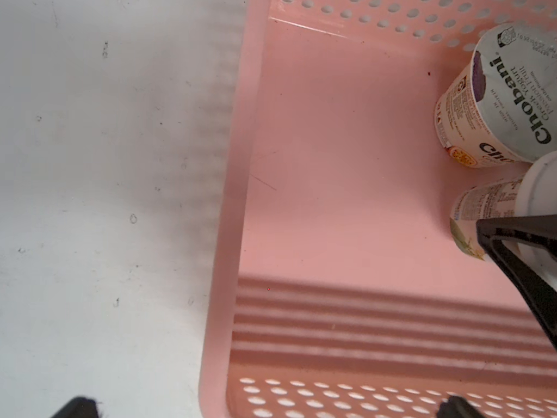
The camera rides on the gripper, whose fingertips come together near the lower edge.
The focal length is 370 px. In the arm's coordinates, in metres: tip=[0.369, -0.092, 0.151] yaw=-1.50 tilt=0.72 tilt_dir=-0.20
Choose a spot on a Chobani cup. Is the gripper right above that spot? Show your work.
Chobani cup: at (512, 111)
Spot straight below the gripper: (238, 367)
Offset right in the image ~ 0.178 m
Offset up in the image ~ 0.132 m
Image right, in the arm's axes = (cos(yaw), sin(yaw)) = (cos(-1.50), sin(-1.50)) = (0.071, -0.997)
Image up, in the arm's axes = (-sin(yaw), cos(yaw)) = (0.997, 0.071)
Move = offset right * image right + offset up * image up = 0.178 * (0.071, -0.997) + 0.132 * (0.997, 0.071) = (0.144, -0.168) m
Goal = tip + move = (0.369, -0.092) + (0.144, -0.168) = (0.513, -0.260) m
Distance to move = sqrt(0.144**2 + (-0.168)**2) = 0.221 m
Lined up (within 0.02 m)? 0.221 >= 0.02, so no
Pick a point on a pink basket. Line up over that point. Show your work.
Pink basket: at (359, 323)
Spot straight below the gripper: (238, 367)
Offset right in the image ~ 0.094 m
Offset up in the image ~ 0.008 m
Image right, in the arm's axes = (cos(yaw), sin(yaw)) = (cos(-1.50), sin(-1.50)) = (0.071, -0.997)
Image up, in the arm's axes = (-sin(yaw), cos(yaw)) = (0.997, 0.071)
Move = offset right * image right + offset up * image up = 0.094 * (0.071, -0.997) + 0.008 * (0.997, 0.071) = (0.015, -0.093) m
Goal = tip + move = (0.369, -0.092) + (0.015, -0.093) = (0.384, -0.185) m
Distance to move = sqrt(0.015**2 + (-0.093)**2) = 0.094 m
Lined up already (within 0.02 m)? 0.094 >= 0.02, so no
